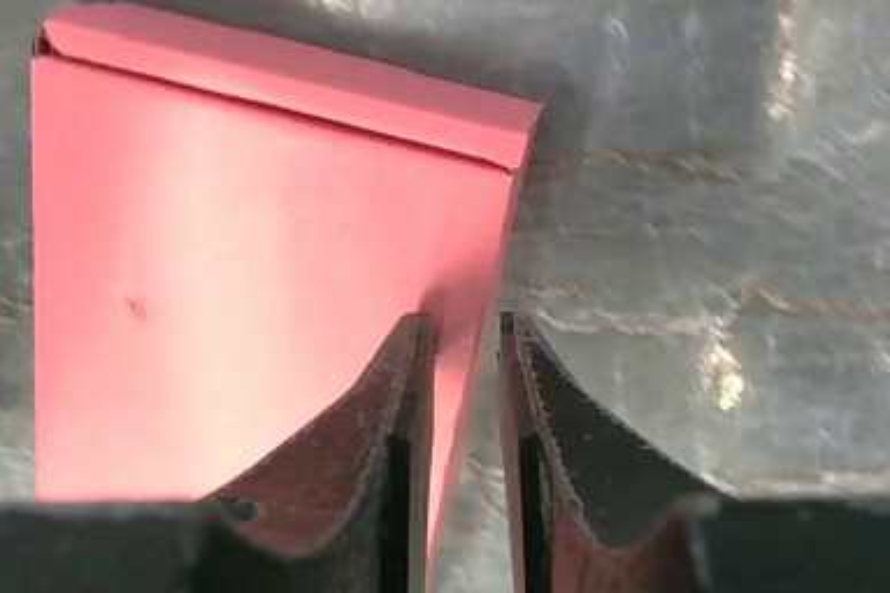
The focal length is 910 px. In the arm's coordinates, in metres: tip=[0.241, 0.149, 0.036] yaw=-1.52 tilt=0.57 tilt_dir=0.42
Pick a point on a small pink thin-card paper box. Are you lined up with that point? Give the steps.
Small pink thin-card paper box: pixel (252, 198)
Spot straight below the gripper: (472, 318)
Error right in the picture ≈ -0.037 m
Error up in the picture ≈ 0.021 m
Picture right, in the arm's axes = (cos(yaw), sin(yaw)) = (cos(-1.52), sin(-1.52)) = (0.051, -0.999)
Picture up, in the arm's axes = (-sin(yaw), cos(yaw)) = (0.999, 0.051)
Move = error right * picture right + error up * picture up = -0.037 * (0.051, -0.999) + 0.021 * (0.999, 0.051) = (0.019, 0.038) m
New position = tip + move = (0.241, 0.149) + (0.019, 0.038) = (0.260, 0.187) m
Distance to move = sqrt(0.019^2 + 0.038^2) = 0.042 m
Lined up (within 0.02 m)? 0.042 >= 0.02, so no
